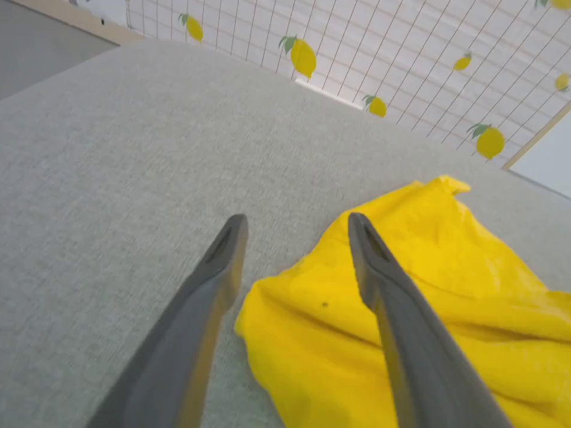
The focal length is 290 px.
From the camera's viewpoint, the closer of the point at (66, 16) and the point at (561, 395) is the point at (561, 395).
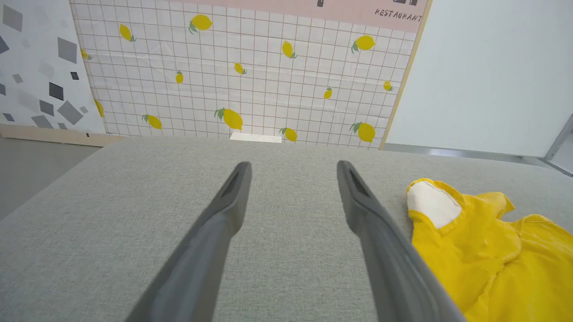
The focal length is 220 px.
From the camera's viewpoint, the closer of the point at (399, 259) and the point at (108, 247) is the point at (399, 259).
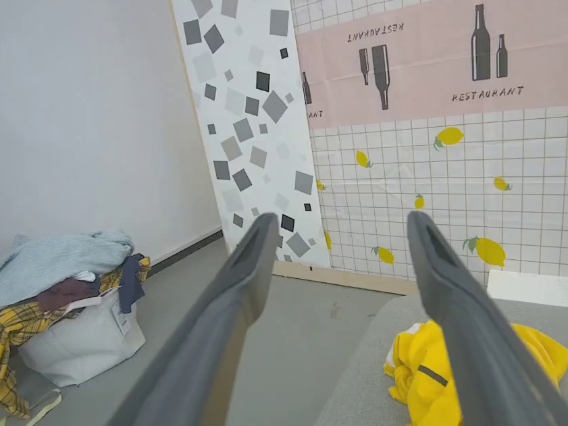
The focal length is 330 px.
From the camera's viewpoint, the closer of the point at (63, 59) and the point at (344, 349) is the point at (344, 349).
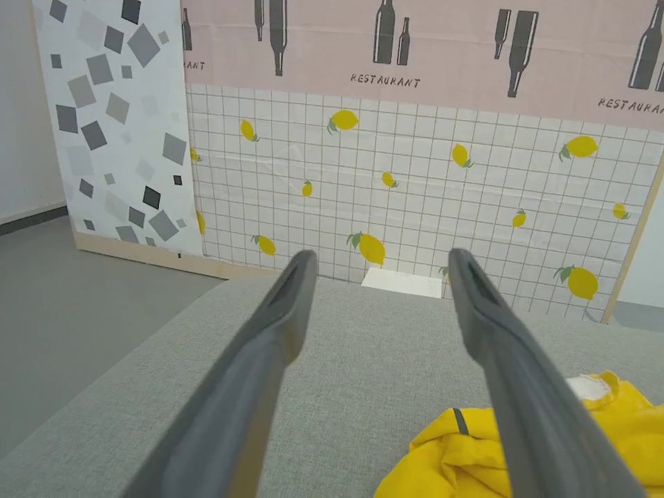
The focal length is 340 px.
From the camera's viewpoint, the closer of the point at (492, 297) and the point at (415, 131) is the point at (492, 297).
